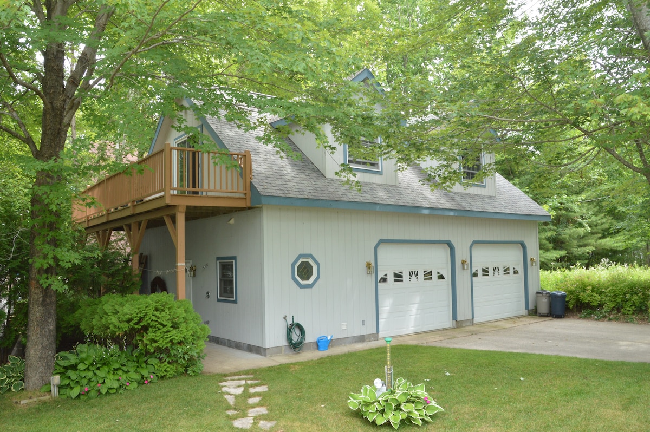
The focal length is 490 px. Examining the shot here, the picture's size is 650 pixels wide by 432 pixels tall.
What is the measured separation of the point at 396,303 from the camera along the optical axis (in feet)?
38.2

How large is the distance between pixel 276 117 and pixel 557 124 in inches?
269

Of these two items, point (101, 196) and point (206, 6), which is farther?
point (101, 196)

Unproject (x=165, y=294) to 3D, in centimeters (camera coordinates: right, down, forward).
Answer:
(-265, 130, 811)

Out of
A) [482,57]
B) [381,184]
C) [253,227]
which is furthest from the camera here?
[381,184]

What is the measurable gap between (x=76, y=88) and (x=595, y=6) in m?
8.43

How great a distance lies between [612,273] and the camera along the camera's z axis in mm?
15180

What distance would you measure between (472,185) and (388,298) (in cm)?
383

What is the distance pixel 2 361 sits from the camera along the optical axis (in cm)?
855

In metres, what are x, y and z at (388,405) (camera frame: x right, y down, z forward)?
(0.69, 2.06, 5.30)

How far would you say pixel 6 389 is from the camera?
281 inches

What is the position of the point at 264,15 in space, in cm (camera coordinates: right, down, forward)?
(-80, -267, 648)

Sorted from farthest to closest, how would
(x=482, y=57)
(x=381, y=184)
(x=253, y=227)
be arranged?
(x=381, y=184) > (x=253, y=227) > (x=482, y=57)

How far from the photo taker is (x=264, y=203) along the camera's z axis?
9.16 m

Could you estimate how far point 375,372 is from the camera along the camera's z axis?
762cm

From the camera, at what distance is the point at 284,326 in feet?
31.4

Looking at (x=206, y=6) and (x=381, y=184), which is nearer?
(x=206, y=6)

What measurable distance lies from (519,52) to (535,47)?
0.27 metres

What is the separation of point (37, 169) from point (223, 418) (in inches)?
154

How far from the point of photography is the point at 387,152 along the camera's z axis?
31.4 feet

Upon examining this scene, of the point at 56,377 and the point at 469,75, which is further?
the point at 469,75

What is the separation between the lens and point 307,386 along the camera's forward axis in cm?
689

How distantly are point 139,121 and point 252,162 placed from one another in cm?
341
